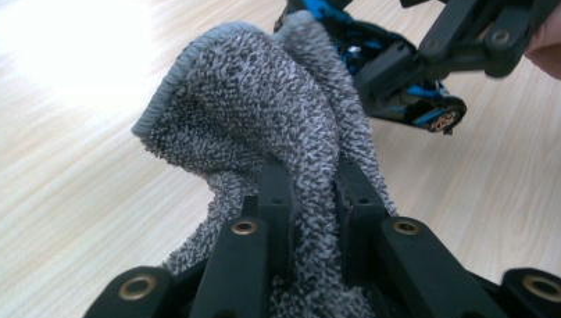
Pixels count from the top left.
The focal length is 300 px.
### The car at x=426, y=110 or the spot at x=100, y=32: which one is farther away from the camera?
the spot at x=100, y=32

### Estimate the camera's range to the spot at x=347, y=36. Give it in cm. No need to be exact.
16 centimeters

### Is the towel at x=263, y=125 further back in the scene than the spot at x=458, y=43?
no

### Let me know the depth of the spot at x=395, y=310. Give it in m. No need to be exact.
0.06 meters

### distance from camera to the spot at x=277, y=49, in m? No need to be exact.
0.09 meters

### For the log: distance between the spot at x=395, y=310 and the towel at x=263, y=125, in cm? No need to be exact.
6 centimeters

